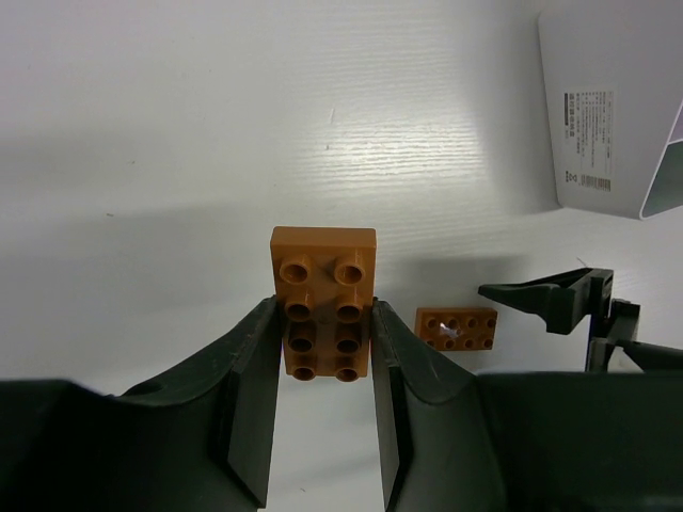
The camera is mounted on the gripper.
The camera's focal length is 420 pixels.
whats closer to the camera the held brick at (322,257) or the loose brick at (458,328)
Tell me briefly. The held brick, by the look of it.
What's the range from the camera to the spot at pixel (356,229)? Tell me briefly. Close to 133 mm.
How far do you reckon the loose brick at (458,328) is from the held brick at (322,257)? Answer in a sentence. My estimate is 211 mm.
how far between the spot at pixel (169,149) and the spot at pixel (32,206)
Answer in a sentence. They're about 84 mm apart.
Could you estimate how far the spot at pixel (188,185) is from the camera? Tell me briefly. About 257 mm from the camera.
